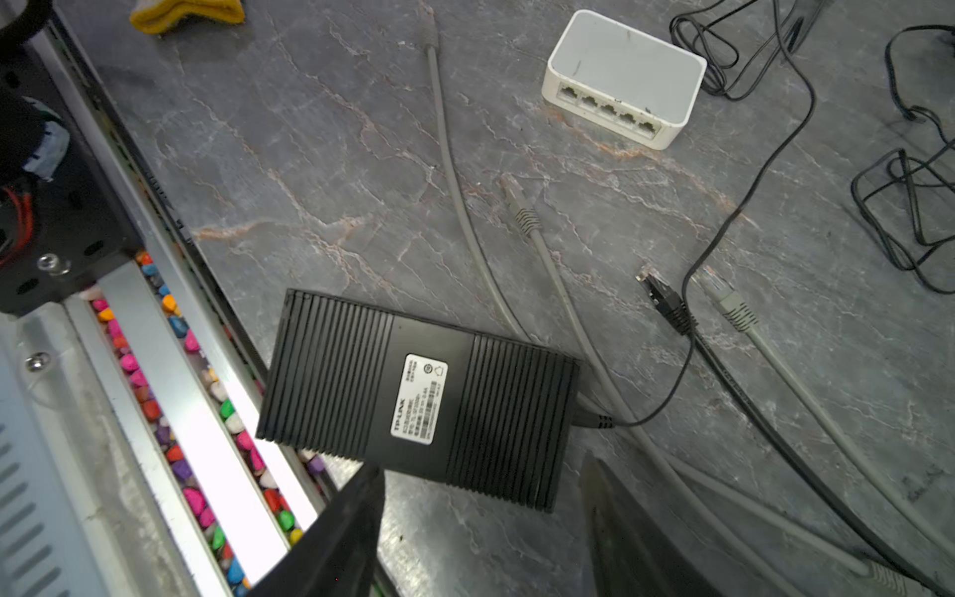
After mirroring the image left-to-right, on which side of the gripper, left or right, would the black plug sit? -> Left.
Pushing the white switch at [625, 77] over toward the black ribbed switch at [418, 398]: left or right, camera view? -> Left.
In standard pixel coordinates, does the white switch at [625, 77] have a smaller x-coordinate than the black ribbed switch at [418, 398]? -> No.
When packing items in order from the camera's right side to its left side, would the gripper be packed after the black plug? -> Yes.
